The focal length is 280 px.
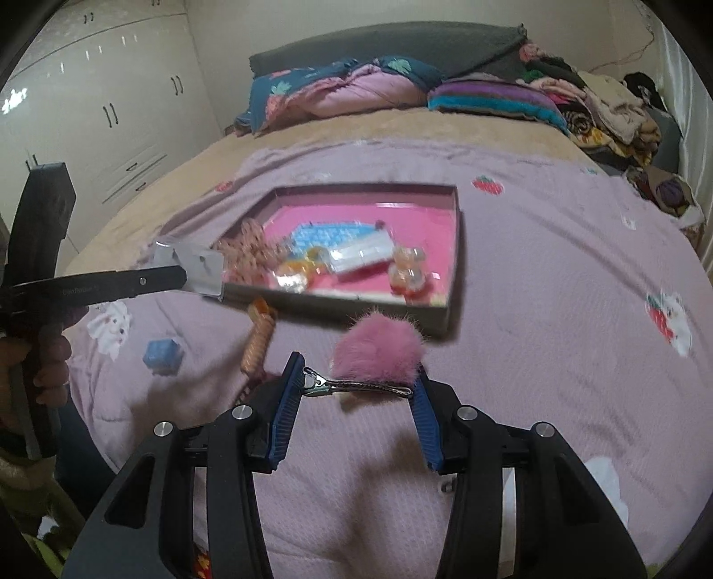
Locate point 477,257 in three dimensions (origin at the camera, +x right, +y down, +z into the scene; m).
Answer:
(0.139, -0.040, 0.285)

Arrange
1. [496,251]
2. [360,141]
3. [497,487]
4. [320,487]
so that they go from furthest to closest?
[360,141]
[496,251]
[320,487]
[497,487]

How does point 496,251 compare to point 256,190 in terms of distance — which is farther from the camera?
point 256,190

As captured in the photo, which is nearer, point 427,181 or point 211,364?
point 211,364

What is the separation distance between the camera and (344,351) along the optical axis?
111 millimetres

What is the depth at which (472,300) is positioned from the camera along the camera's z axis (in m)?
0.246

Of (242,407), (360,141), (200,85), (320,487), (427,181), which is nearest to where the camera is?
(242,407)

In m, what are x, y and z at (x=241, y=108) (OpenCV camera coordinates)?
(-1.130, -1.840, 2.115)

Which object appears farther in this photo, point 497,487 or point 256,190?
point 256,190

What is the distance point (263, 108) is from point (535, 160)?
49.81 inches

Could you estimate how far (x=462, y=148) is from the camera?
1.764 ft

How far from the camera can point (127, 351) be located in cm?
27.7

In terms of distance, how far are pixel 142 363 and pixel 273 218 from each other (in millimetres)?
307

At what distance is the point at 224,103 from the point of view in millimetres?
2090

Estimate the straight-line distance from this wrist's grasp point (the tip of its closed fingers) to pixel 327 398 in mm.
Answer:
93

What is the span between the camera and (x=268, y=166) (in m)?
0.608

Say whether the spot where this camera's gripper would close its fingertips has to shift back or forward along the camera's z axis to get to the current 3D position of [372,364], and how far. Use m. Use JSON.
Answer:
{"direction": "back", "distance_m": 0.028}

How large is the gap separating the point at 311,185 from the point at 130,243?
571mm

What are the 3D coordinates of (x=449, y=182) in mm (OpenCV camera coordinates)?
(162, -187, 420)

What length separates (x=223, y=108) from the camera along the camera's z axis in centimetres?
212.9

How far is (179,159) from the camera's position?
6.471ft

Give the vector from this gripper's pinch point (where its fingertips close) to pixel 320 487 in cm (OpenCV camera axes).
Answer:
(-2.5, 10.0, 2.6)

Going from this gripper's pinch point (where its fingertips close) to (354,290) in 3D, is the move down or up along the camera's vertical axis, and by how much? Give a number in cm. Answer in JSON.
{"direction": "up", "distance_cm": 3.9}

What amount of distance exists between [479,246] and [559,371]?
174mm

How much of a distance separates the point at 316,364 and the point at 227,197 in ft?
1.626

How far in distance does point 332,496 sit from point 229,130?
9.334 ft

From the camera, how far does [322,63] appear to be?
1.520m
